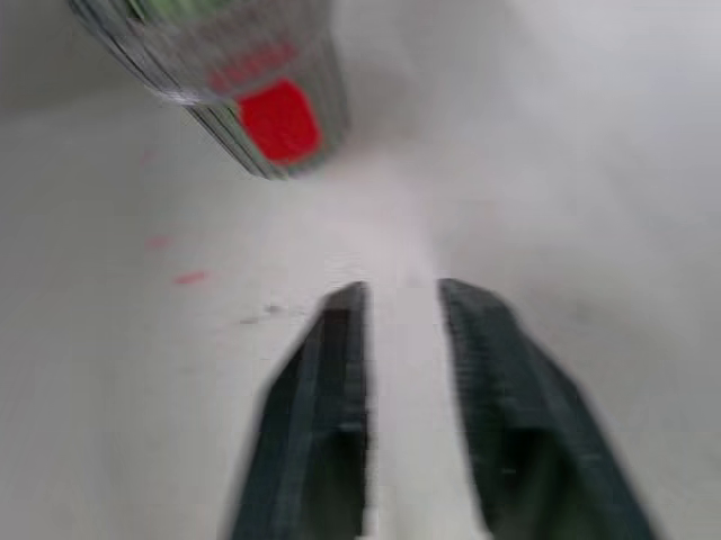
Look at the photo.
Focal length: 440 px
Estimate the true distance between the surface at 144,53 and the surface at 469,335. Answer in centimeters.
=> 9.2 cm
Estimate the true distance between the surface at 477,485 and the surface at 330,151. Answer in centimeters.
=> 12.2 cm
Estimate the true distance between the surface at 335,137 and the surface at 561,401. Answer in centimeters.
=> 12.2 cm
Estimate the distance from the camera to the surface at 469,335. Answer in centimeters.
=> 7.7 cm
